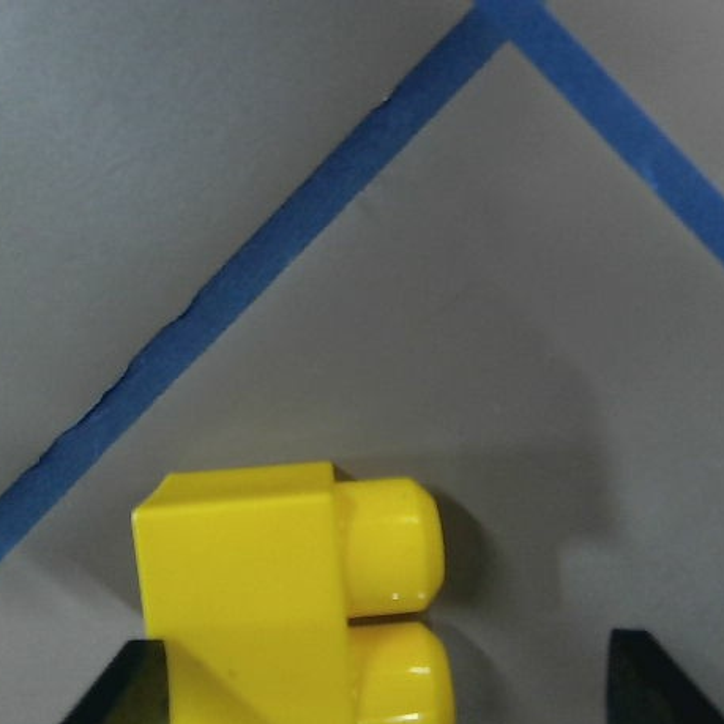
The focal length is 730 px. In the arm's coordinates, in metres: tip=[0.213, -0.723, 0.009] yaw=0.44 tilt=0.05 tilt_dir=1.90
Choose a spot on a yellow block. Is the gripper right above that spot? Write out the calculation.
Yellow block: pixel (284, 608)
Going straight down, the gripper lands at: (390, 643)
Gap right in the image ≈ -0.022 m
Gap up in the image ≈ 0.017 m
Image right, in the arm's axes = (cos(yaw), sin(yaw)) = (cos(0.44), sin(0.44)) = (0.905, 0.426)
Image up, in the arm's axes = (-sin(yaw), cos(yaw)) = (-0.426, 0.905)
Move = gap right · image right + gap up · image up = -0.022 · (0.905, 0.426) + 0.017 · (-0.426, 0.905) = (-0.027, 0.006) m
Goal = tip + move = (0.213, -0.723) + (-0.027, 0.006) = (0.186, -0.717) m
Length of the move = √((-0.027)² + 0.006²) = 0.028 m
Lined up (within 0.02 m)? 0.028 ≥ 0.02, so no
